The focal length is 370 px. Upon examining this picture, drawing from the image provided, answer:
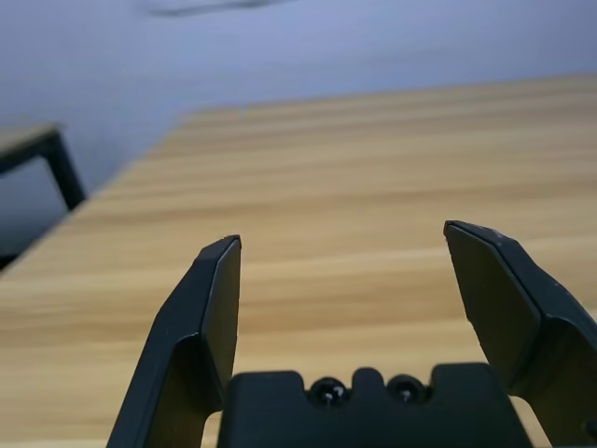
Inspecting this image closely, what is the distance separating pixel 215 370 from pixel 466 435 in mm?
53

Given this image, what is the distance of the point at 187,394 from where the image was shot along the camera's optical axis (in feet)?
0.252

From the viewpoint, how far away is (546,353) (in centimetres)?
7.8

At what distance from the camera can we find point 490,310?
0.096 meters

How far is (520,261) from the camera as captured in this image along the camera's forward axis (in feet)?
0.297

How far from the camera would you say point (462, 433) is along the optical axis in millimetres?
53

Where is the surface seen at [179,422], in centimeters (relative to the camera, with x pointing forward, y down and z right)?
(7.2, 3.8, -2.3)

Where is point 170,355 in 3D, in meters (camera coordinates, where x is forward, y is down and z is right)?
(0.073, 0.026, -0.025)

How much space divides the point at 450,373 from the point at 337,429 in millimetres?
22

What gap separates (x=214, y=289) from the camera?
3.59 inches

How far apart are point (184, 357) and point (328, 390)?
0.106 ft

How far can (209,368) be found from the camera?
3.22 inches

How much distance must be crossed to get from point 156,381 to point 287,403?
2.6 cm

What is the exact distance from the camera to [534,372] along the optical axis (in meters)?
0.081

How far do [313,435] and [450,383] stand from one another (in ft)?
0.078

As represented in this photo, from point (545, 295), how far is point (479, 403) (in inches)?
1.43

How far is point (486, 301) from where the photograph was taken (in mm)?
98

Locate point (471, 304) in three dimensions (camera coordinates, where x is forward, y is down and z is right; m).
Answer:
(0.106, 0.023, 0.050)
